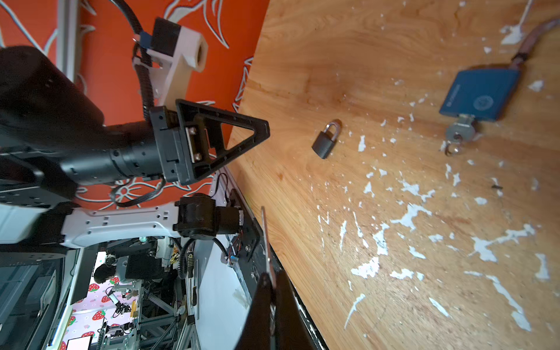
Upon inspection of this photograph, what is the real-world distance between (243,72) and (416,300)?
2.248 feet

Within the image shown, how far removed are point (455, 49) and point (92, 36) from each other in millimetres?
712

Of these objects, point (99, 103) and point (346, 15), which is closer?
point (346, 15)

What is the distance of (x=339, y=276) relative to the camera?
9.86 inches

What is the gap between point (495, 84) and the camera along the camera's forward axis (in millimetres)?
150

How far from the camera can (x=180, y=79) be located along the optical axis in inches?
8.12

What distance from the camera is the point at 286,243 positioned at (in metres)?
0.34

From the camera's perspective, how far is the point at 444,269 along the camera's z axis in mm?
168

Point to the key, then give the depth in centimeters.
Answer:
[460,133], 16.7 centimeters

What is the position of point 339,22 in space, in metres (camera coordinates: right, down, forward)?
(0.107, -0.223, 0.319)

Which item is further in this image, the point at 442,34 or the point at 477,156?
the point at 442,34

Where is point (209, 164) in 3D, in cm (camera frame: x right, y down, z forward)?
(-5.6, -0.4, 17.3)

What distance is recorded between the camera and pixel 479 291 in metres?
0.15

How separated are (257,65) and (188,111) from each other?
462 millimetres

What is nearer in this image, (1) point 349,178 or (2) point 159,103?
(2) point 159,103

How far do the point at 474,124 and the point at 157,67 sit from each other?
30.7 centimetres

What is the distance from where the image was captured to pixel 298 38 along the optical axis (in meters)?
0.41

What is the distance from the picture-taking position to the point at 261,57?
0.56m
